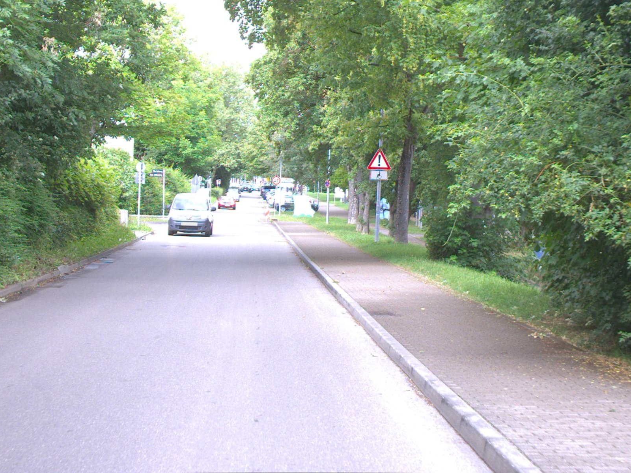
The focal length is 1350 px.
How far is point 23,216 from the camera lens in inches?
918

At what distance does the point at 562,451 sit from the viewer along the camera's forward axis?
8.22 m

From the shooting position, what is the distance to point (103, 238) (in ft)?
130

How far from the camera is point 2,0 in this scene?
19.3 m

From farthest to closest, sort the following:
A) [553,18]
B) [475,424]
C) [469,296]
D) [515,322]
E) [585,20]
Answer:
[469,296]
[515,322]
[553,18]
[585,20]
[475,424]

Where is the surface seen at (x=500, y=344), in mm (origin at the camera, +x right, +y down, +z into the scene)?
(2039, 1183, 14918)

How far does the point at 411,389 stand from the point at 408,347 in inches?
94.0

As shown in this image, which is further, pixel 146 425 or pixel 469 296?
pixel 469 296

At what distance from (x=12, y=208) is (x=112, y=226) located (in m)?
19.6

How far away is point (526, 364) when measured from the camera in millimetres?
13136

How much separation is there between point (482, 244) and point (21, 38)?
16553 mm

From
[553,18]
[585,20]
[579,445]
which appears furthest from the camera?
[553,18]

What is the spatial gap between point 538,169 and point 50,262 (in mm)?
17295

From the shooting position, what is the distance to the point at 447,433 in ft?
31.6

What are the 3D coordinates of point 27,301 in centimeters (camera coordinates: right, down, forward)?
(-461, 104, 2152)

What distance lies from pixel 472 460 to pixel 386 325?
27.7ft

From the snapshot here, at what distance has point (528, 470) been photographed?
24.8 feet

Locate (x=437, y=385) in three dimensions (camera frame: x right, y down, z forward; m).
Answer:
(1.02, 1.24, 11.39)

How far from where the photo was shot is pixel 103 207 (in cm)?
4159

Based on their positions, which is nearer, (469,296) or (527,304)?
(527,304)

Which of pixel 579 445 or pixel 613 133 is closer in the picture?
pixel 579 445

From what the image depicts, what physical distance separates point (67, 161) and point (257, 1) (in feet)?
23.5

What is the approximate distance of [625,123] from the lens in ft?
42.2
